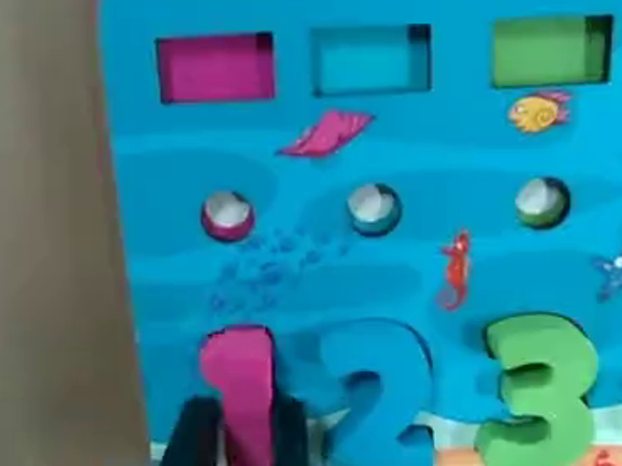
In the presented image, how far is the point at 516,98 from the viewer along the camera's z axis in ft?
0.463

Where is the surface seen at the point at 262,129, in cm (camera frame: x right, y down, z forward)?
(-1.1, -2.3, 14.3)

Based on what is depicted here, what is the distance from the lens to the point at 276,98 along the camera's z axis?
0.463ft

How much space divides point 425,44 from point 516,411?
0.283 ft

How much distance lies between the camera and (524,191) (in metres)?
0.149

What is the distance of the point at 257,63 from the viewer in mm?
141

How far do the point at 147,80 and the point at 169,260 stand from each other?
4.1cm

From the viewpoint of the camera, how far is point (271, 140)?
14.4cm

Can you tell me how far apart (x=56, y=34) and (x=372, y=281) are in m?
0.090

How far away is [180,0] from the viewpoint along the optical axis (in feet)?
0.443

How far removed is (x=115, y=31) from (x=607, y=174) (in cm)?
11.1

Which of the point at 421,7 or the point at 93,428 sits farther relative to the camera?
the point at 93,428

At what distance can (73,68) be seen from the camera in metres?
0.145

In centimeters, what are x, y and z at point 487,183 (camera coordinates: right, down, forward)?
(3.9, -1.1, 14.6)

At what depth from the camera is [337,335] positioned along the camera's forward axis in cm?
15.3

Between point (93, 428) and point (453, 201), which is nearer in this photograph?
point (453, 201)

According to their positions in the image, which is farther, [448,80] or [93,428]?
[93,428]

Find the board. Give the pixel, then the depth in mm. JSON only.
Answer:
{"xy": [413, 144], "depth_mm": 144}
